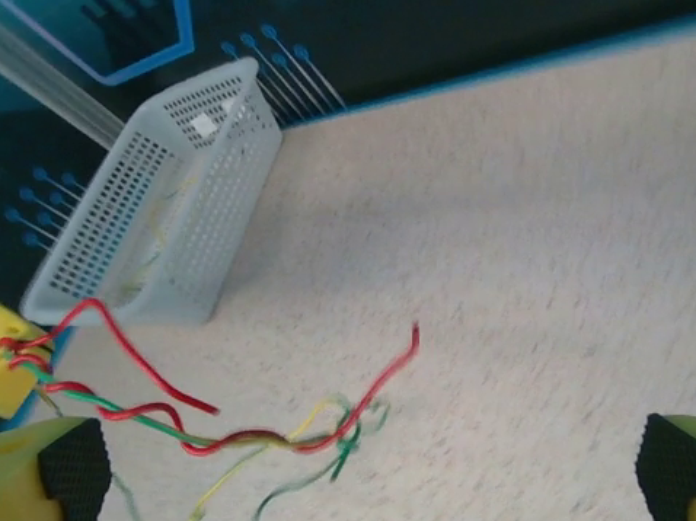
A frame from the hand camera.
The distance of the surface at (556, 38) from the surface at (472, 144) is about 13.1 centimetres.
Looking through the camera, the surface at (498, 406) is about 39.2 centimetres away.
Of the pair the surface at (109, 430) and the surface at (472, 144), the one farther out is the surface at (109, 430).
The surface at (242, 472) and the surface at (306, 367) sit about 10.3 centimetres from each other.
